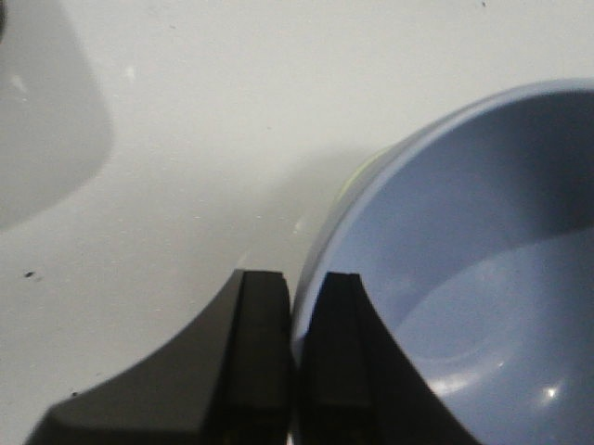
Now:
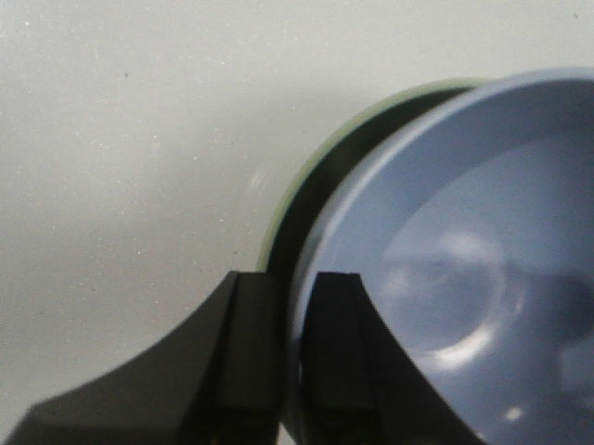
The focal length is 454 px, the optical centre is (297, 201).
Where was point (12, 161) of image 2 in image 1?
[200, 163]
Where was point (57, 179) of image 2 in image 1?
[221, 176]
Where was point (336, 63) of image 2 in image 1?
[378, 140]
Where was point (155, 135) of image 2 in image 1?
[276, 162]
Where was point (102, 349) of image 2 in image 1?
[225, 278]
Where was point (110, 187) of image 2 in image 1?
[247, 186]
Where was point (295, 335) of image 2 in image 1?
moved
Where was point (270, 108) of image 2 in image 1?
[339, 158]
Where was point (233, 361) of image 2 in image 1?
on the gripper
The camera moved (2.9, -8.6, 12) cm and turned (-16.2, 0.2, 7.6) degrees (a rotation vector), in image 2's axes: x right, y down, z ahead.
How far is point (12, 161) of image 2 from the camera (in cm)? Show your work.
In image 1: (200, 163)
Lens distortion: small
Without the rotation = (200, 163) rotated by (16.2, -0.2, -7.6) degrees = (179, 42)
Disparity in x = 179 − 12 = 167 px
Pixels from centre = 179 − 297 = -118 px
Depth = (focal length × move right − pixels from centre × move ahead) ÷ disparity = (454 × 2.9 − (-118) × 12) ÷ 167 = (1316.6 − (-1416)) ÷ 167 = 2732.6 ÷ 167 = 16.4 cm
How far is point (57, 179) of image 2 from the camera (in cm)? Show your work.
In image 1: (221, 176)
Lens distortion: small
Without the rotation = (221, 176) rotated by (16.2, -0.2, -7.6) degrees = (204, 53)
Disparity in x = 204 − 57 = 147 px
Pixels from centre = 204 − 297 = -93 px
Depth = (focal length × move right − pixels from centre × move ahead) ÷ disparity = (454 × 2.9 − (-93) × 12) ÷ 147 = (1316.6 − (-1116)) ÷ 147 = 2432.6 ÷ 147 = 16.5 cm
